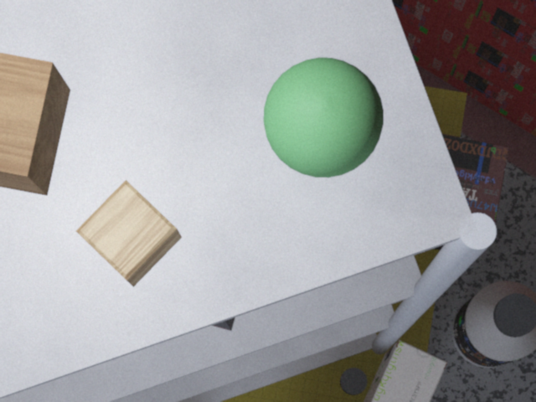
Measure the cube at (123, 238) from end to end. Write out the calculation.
Real size ≈ 2.5 cm
Edge pixels: (104, 258), (154, 207)
Apparent size = √((154 - 104)² + (258 - 207)²) = 71 px
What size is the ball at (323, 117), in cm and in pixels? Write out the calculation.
Real size ≈ 4.2 cm
Edge pixels: (323, 58), (323, 177)
Apparent size = 177 - 58 = 119 px
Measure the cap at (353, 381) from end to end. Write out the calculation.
Real size ≈ 2.1 cm
Edge pixels: (353, 368), (353, 394)
Apparent size = 394 - 368 = 26 px
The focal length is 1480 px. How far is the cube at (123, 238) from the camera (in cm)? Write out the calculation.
Depth = focal length · real size / apparent size = 1480 · 2.5 / 71 = 52.1 cm
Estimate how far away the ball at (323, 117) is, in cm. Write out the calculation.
Depth = focal length · real size / apparent size = 1480 · 4.2 / 119 = 52.2 cm
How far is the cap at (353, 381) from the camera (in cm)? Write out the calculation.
Depth = focal length · real size / apparent size = 1480 · 2.1 / 26 = 119.5 cm
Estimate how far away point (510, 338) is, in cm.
105.1
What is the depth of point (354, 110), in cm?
50.6
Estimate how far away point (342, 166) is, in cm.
51.4
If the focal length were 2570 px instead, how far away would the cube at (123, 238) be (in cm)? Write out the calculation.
Depth = focal length · real size / apparent size = 2570 · 2.5 / 71 = 90.5 cm
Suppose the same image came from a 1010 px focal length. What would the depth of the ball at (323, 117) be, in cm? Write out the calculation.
Depth = focal length · real size / apparent size = 1010 · 4.2 / 119 = 35.6 cm
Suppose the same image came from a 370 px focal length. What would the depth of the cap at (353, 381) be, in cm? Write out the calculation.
Depth = focal length · real size / apparent size = 370 · 2.1 / 26 = 29.9 cm
